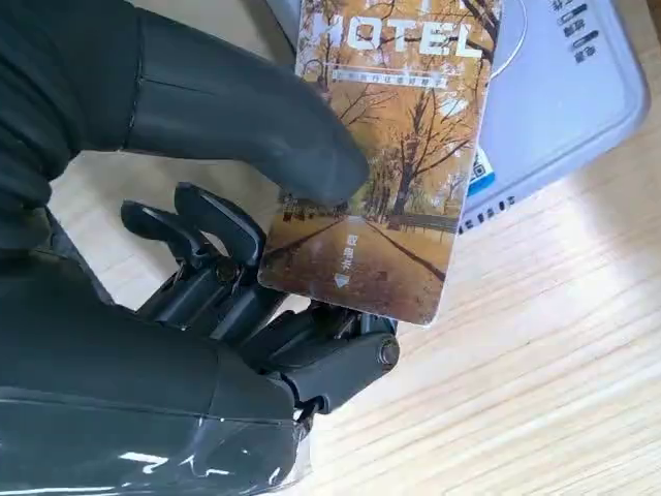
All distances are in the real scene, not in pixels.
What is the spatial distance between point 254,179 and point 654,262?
0.201 m

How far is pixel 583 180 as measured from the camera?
200 millimetres

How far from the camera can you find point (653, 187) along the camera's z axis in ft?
0.654

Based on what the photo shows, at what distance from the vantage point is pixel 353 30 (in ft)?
0.429

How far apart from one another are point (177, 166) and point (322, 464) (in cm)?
18.1

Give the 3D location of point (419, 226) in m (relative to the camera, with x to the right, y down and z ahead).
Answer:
(0.026, -0.006, 0.127)

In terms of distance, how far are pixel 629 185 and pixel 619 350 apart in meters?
0.089

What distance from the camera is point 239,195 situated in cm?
22.2

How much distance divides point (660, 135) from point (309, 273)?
0.176 m

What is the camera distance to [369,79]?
13.0 centimetres

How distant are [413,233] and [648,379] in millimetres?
195

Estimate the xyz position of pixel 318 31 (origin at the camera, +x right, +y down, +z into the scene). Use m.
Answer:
(-0.003, -0.065, 0.135)

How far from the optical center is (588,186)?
0.659ft

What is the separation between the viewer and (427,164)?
0.410 ft

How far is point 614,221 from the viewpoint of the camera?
0.672 feet

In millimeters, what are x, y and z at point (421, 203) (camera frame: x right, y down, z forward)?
(26, -13, 126)

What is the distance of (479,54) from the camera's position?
0.393ft
